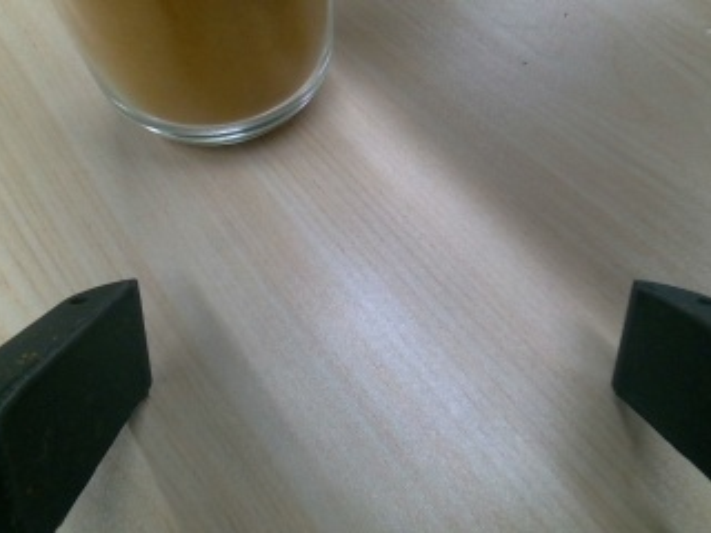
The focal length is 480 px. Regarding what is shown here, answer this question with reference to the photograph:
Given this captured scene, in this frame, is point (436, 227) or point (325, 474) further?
point (436, 227)

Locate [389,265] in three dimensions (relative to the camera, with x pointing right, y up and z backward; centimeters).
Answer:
(1.0, 0.0, -14.9)

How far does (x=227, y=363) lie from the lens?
13.4cm

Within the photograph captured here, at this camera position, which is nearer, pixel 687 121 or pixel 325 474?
pixel 325 474

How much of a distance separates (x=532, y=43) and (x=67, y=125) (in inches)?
7.07

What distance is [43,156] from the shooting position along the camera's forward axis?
0.538 ft

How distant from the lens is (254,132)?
160mm

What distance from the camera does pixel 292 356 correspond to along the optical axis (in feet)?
0.445

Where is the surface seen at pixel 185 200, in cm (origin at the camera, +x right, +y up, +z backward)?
(-5.6, 2.2, -15.8)

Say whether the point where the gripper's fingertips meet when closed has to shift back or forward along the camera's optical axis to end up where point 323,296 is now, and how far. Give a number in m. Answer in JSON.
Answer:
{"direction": "forward", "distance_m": 0.031}

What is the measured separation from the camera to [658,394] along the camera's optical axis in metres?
0.085

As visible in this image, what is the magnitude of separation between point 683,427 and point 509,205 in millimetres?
92

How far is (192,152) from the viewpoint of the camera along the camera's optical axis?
0.544 feet

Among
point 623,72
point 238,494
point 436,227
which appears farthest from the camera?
point 623,72

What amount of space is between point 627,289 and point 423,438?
0.077 metres

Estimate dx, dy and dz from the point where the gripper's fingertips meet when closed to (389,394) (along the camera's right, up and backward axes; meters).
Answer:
(0.005, -0.028, -0.019)

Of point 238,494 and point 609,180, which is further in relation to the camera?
point 609,180

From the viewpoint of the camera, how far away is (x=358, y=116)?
17.5cm

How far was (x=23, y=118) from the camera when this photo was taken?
171mm

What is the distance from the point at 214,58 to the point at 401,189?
69 millimetres

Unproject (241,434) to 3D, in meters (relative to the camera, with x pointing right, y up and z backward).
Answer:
(-0.030, -0.044, -0.126)

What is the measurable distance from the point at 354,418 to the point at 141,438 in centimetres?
5.6

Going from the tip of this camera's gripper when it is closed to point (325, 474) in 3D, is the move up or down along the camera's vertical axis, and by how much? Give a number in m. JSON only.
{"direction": "down", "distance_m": 0.046}

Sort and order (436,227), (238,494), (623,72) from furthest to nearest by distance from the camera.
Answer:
(623,72) → (436,227) → (238,494)

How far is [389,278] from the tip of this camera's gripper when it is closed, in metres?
0.035

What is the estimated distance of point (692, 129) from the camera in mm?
175

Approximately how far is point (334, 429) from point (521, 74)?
0.147 meters
